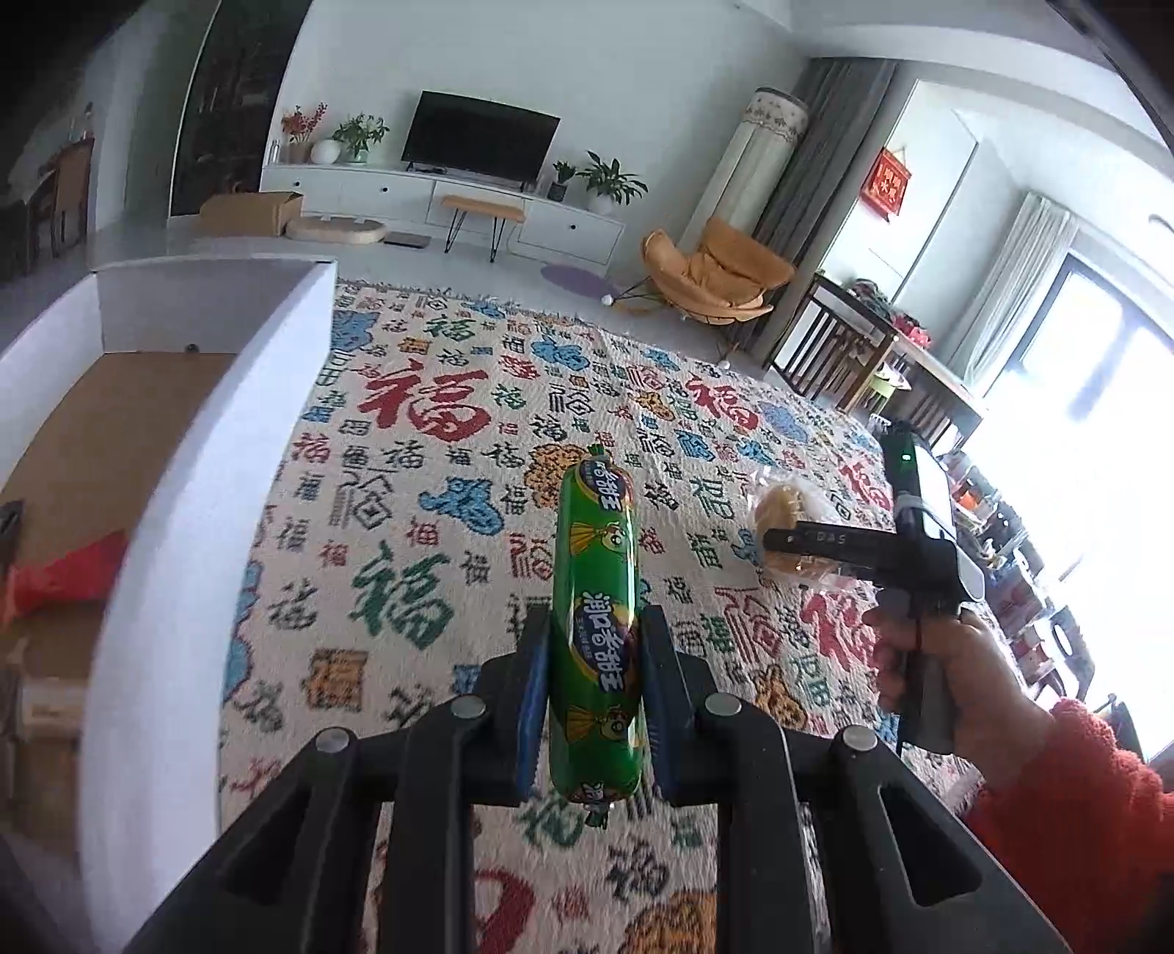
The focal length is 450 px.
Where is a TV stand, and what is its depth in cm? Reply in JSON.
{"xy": [439, 197], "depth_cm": 212.6}
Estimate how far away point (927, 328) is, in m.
2.53
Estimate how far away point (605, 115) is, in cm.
203.6
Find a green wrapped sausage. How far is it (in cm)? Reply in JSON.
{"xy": [593, 573], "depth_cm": 11.3}
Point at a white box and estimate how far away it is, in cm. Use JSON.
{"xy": [219, 410], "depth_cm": 16.0}
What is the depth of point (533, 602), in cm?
28.5
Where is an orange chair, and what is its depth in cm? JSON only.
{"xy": [720, 271], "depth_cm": 218.2}
